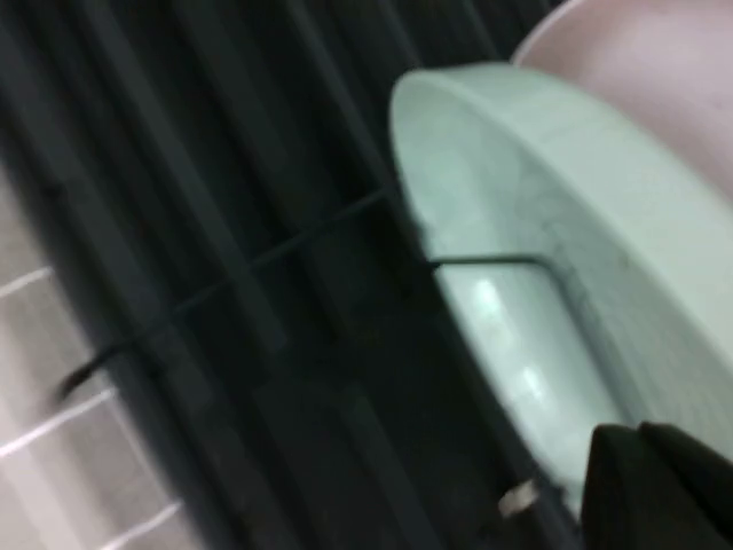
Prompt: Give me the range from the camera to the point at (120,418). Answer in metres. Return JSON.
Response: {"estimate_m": 0.253}

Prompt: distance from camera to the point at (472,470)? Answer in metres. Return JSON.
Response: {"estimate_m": 0.283}

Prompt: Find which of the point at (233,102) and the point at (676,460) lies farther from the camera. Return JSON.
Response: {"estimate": "point at (233,102)"}

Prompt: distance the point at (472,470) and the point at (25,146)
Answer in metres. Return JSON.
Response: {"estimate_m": 0.207}

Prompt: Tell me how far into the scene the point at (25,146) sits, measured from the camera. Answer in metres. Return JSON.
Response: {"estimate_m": 0.242}

